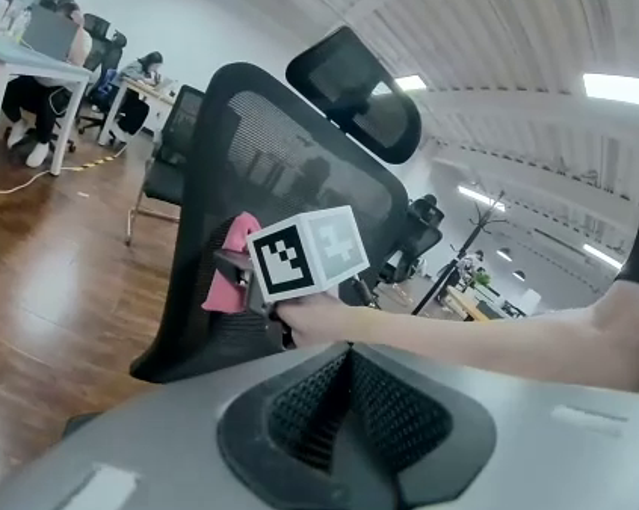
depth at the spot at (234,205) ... 308 millimetres
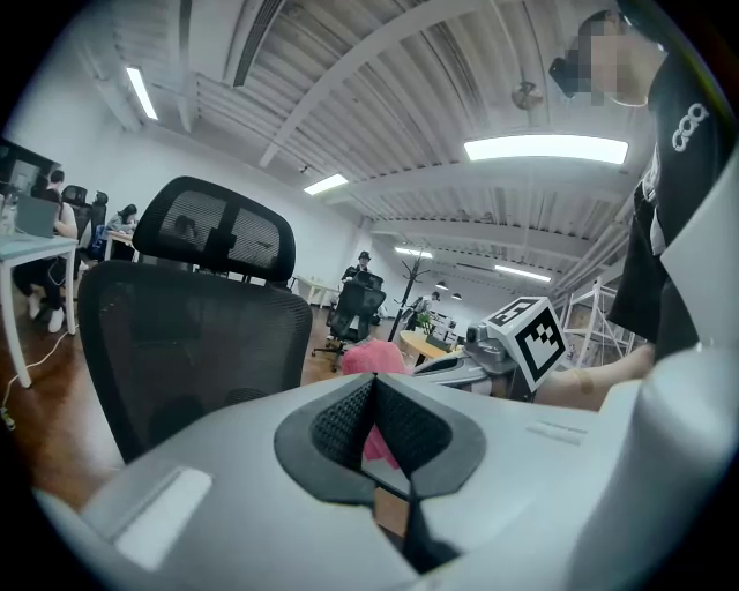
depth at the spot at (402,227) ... 3948 millimetres
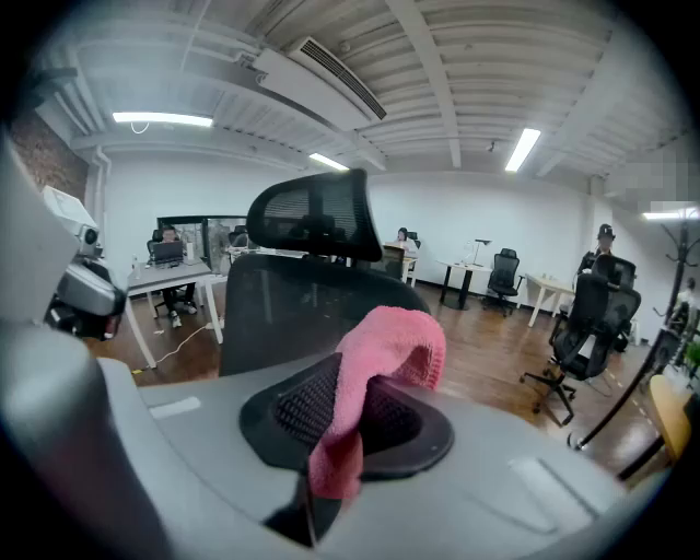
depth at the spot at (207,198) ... 2203 millimetres
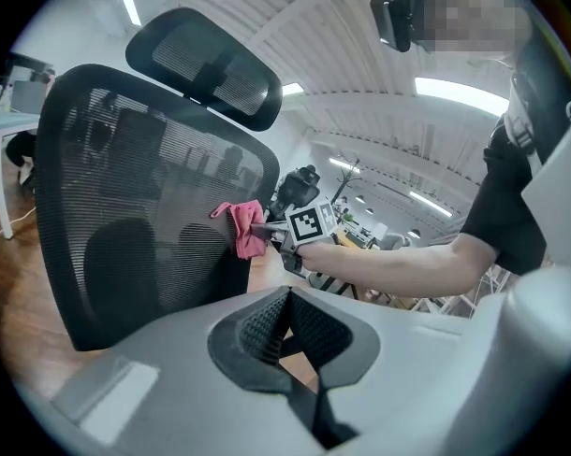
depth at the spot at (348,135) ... 3077 millimetres
